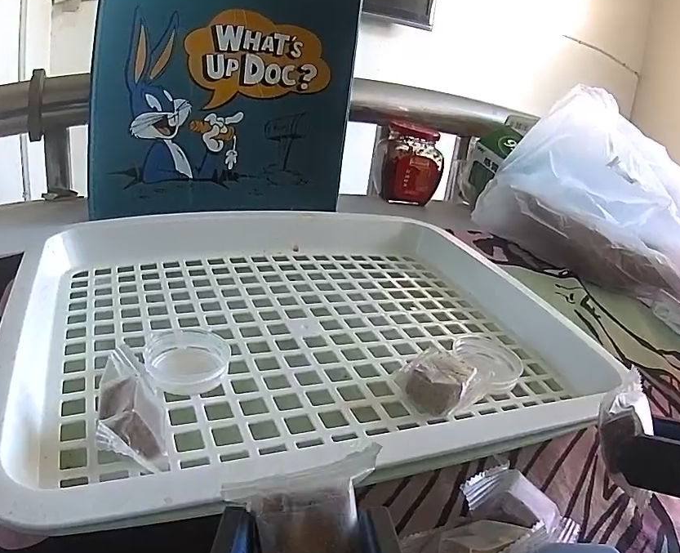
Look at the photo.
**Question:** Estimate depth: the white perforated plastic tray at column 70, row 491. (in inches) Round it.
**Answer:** Around 5 in.

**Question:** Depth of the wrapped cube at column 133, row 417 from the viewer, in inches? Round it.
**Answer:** Roughly 6 in.

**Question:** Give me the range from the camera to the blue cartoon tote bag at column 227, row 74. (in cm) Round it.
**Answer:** 45 cm.

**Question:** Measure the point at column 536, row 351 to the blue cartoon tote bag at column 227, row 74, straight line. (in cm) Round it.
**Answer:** Just about 37 cm.

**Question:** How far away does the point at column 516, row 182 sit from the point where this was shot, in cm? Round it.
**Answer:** It's roughly 55 cm from the lens.

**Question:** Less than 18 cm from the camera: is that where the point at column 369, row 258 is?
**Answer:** No

